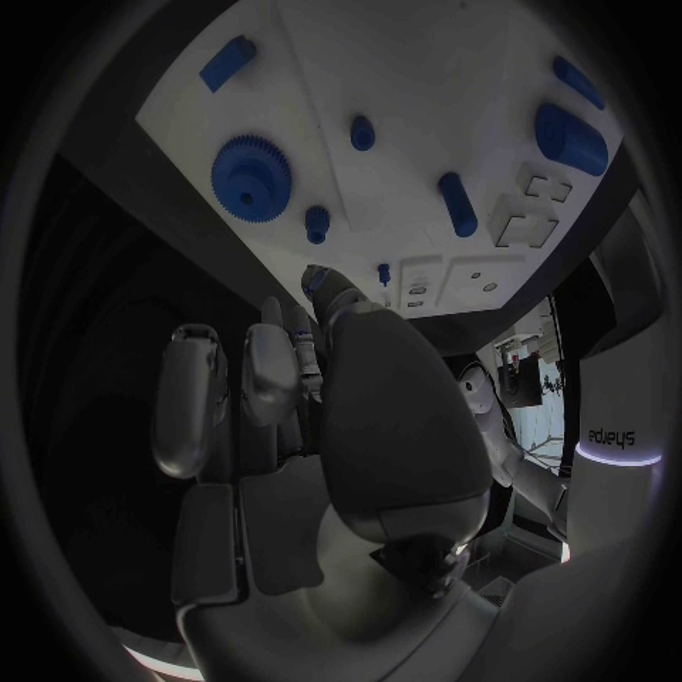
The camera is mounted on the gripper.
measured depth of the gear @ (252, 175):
100 millimeters
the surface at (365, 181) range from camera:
116 millimeters
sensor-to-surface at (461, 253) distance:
191 millimeters
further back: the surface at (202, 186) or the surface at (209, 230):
the surface at (209, 230)
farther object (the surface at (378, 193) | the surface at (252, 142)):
the surface at (378, 193)
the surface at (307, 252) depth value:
201 millimeters
